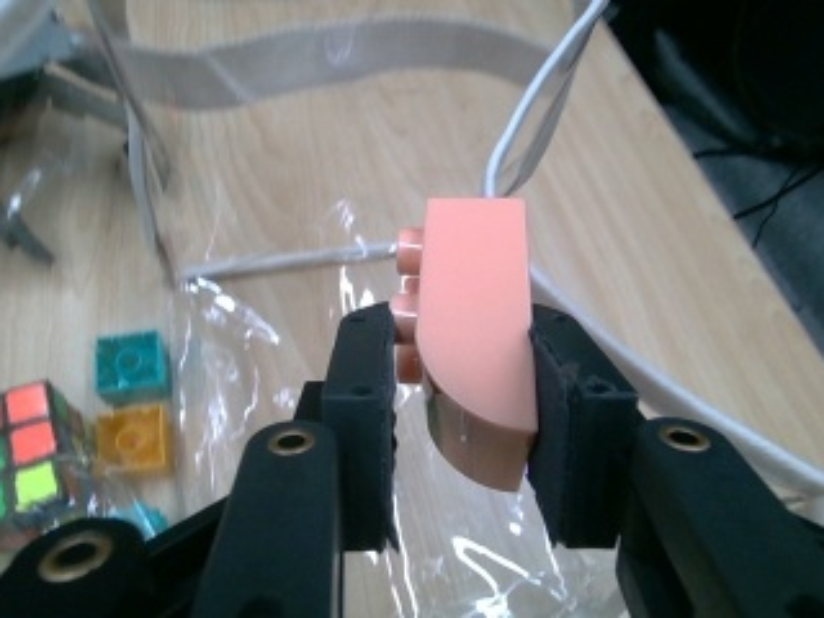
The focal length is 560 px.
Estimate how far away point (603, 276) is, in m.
0.395
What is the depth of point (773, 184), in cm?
147.4
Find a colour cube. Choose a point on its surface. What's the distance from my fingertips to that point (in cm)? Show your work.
Where the fingertips would meet: pixel (450, 342), depth ≈ 11.2 cm
Colour cube: pixel (132, 354), depth ≈ 29.3 cm
Ahead = object depth - fingertip depth = 29.3 - 11.2 = 18.1 cm
Right of the fingertips ≈ -15.2 cm
Down from the fingertips ≈ 1.7 cm
Straight-line distance = sqrt(ahead^2 + right^2 + down^2) = sqrt(18.1^2 + (-15.2)^2 + 1.7^2) = 23.7 cm
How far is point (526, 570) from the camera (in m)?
0.290
